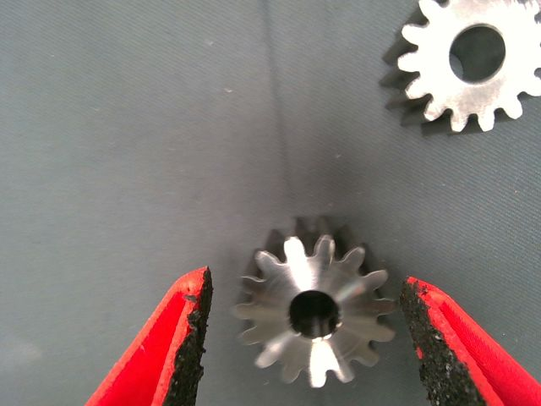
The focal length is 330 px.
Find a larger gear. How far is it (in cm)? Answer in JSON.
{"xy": [315, 311], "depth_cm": 10.9}
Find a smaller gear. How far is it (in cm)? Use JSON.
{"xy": [467, 63], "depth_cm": 11.1}
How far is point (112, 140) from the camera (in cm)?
13.4
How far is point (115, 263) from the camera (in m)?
0.144
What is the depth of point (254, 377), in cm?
15.0
